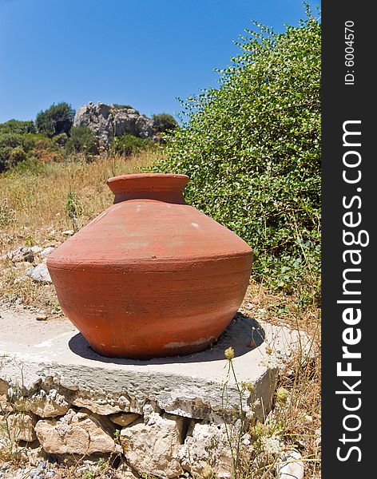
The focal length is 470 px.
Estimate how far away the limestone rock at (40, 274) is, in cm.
495.7
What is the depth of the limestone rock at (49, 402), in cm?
256.2
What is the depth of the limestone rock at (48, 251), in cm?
558.6
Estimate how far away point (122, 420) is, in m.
2.436
